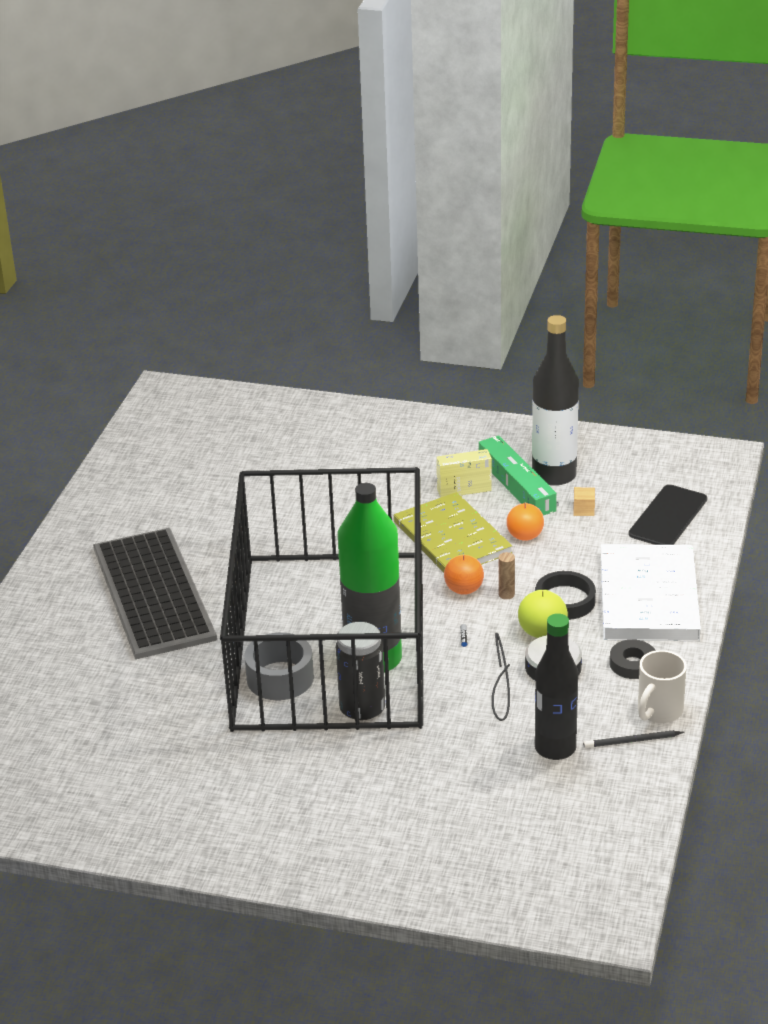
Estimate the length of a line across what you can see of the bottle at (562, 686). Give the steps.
Real span ≈ 5.8 cm
Opposite edges: (535, 686), (577, 686)
Span in pixels = 577 - 535 = 42 px
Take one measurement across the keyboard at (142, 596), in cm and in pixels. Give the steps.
Real span ≈ 12.9 cm
Opposite edges: (116, 607), (191, 578)
Span in pixels = √((191 - 116)² + (607 - 578)²) = 80 px
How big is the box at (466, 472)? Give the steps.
Real span ≈ 9.1 cm
Opposite edges: (437, 477), (491, 469)
Span in pixels = √((491 - 437)² + (477 - 469)²) = 55 px
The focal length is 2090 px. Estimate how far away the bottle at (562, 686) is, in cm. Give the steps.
Depth = focal length · real span / span in pixels = 2090 · 5.8 / 42 = 288.6 cm
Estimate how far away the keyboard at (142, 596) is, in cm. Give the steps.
Depth = focal length · real span / span in pixels = 2090 · 12.9 / 80 = 337.0 cm
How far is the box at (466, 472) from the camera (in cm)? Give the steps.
Depth = focal length · real span / span in pixels = 2090 · 9.1 / 55 = 345.8 cm
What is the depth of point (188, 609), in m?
3.27
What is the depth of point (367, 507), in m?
3.01
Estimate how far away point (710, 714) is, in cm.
396.5
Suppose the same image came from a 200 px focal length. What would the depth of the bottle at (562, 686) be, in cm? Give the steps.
Depth = focal length · real span / span in pixels = 200 · 5.8 / 42 = 27.6 cm
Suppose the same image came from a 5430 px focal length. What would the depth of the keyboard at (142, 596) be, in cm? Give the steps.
Depth = focal length · real span / span in pixels = 5430 · 12.9 / 80 = 875.6 cm
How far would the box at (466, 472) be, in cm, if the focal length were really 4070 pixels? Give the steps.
Depth = focal length · real span / span in pixels = 4070 · 9.1 / 55 = 673.4 cm
